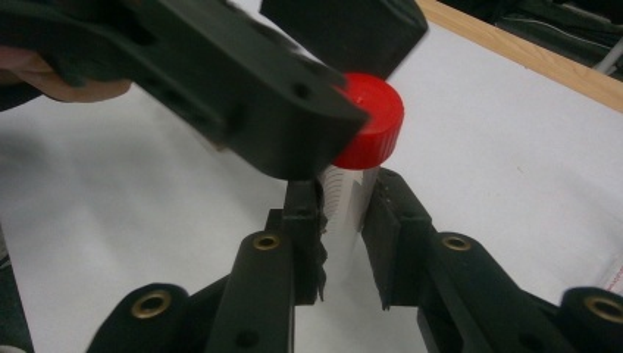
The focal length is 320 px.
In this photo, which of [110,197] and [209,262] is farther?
[110,197]

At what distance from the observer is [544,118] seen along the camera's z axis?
311mm

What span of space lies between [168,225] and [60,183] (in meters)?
0.107

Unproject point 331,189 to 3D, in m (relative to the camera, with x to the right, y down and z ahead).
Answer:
(0.005, 0.003, 0.080)

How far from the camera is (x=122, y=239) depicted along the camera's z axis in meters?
0.232

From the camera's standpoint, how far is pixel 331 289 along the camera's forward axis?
0.212 metres

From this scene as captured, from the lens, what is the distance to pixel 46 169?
0.270 metres

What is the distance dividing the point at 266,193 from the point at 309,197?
0.179m

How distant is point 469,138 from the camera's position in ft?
0.967

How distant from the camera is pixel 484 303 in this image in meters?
0.052

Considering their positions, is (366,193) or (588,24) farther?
(588,24)

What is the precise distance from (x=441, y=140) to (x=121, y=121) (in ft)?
1.000

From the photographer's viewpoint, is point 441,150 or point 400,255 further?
point 441,150

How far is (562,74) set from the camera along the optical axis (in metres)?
0.386

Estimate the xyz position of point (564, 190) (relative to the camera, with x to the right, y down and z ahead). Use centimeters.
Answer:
(20.9, 1.1, 26.0)

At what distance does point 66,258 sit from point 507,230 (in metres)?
0.321

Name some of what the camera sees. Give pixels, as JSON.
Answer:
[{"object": "red cap", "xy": [371, 122]}]

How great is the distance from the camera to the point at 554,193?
0.847ft
